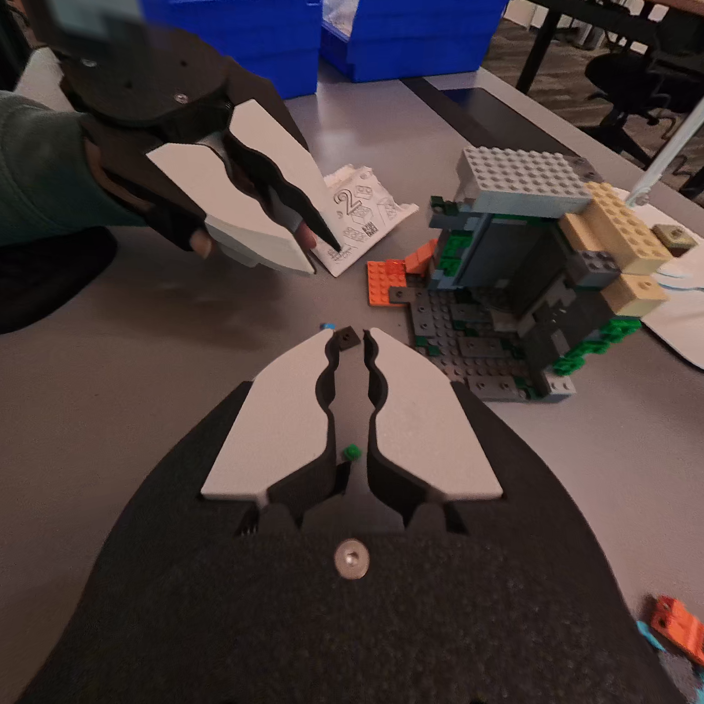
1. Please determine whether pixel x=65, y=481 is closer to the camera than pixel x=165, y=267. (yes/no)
Yes
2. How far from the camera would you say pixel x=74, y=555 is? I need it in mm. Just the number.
142
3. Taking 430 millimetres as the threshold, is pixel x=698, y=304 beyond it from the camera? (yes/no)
No
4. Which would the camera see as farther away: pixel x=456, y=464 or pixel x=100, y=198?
pixel x=100, y=198
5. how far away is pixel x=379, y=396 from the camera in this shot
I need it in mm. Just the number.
99
